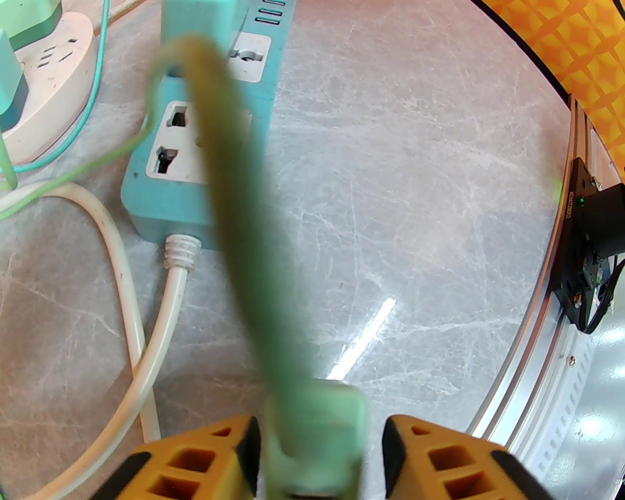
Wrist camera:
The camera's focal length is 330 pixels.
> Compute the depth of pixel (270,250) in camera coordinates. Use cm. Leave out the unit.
13.3
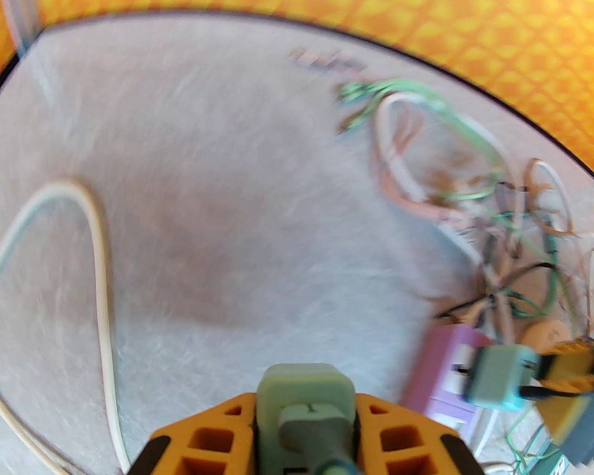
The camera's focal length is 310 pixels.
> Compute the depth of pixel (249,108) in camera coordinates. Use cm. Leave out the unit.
22.3
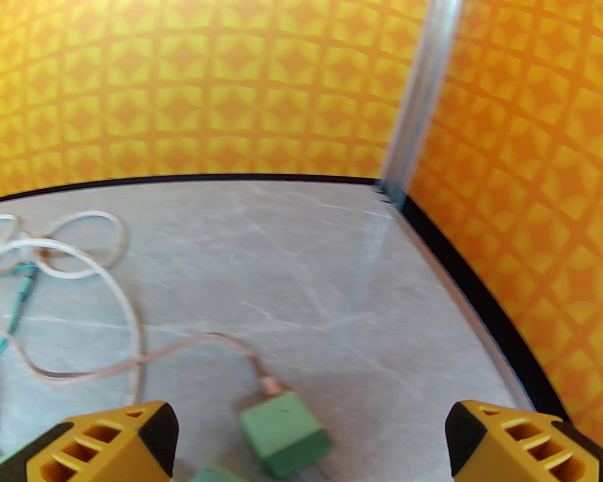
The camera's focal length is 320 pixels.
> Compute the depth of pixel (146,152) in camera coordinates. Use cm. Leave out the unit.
39.0
